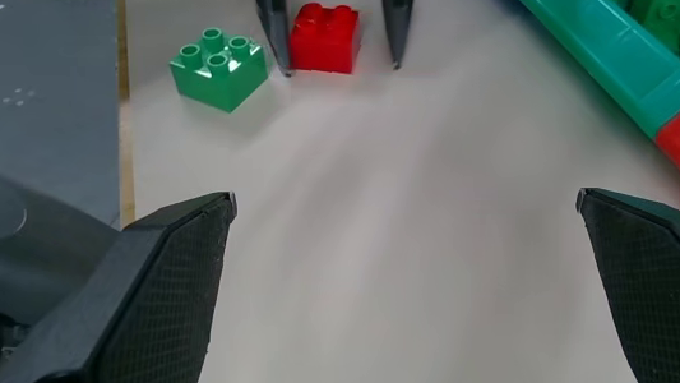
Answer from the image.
Suppose the picture is mirrored left-to-right. Is the red block at column 323, row 42 then to the left or right of the green block at column 218, row 70?
Answer: Left
A point further along the ray from the green block at column 218, row 70 past the red block at column 323, row 42 lies on which side of the red block at column 323, row 42, right or left?
Answer: Right
